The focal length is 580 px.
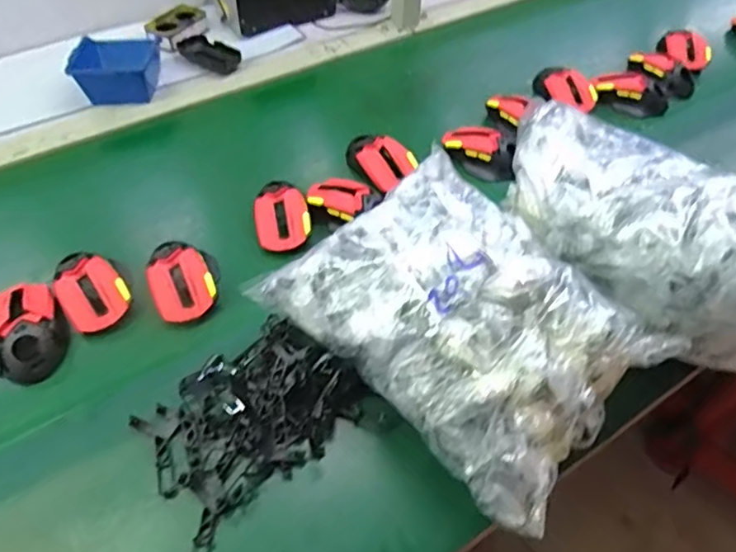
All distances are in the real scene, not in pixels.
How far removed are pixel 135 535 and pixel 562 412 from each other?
0.37 m

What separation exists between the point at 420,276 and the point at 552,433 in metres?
0.16

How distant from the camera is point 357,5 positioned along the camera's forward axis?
1033 millimetres

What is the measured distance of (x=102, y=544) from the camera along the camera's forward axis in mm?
490

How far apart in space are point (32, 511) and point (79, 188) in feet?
1.42

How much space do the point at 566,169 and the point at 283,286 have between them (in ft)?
0.96

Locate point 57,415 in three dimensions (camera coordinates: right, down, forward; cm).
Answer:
(-29.5, 13.3, 55.9)

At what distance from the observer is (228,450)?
52.9cm

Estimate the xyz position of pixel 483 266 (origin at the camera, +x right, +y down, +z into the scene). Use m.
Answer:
(0.098, -0.008, 0.487)

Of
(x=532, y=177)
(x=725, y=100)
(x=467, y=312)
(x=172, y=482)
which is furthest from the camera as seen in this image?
(x=725, y=100)

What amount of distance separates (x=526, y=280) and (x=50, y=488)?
45.4 cm

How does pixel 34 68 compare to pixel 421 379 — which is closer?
pixel 421 379

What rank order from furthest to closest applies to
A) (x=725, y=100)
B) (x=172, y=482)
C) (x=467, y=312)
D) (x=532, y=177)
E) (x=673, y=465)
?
(x=673, y=465)
(x=725, y=100)
(x=532, y=177)
(x=172, y=482)
(x=467, y=312)

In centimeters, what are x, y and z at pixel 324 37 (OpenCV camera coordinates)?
(-7.1, -39.5, 95.8)

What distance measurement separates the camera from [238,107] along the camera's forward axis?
87.7 centimetres

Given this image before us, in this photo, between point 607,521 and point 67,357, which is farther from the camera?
point 607,521

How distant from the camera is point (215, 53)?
3.023 feet

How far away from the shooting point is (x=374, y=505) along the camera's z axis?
52.2 centimetres

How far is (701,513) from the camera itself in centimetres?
108.4

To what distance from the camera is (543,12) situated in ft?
3.51

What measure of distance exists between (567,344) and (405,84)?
59.6cm

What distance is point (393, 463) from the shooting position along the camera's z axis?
541 mm

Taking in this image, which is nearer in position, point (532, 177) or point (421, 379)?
point (421, 379)
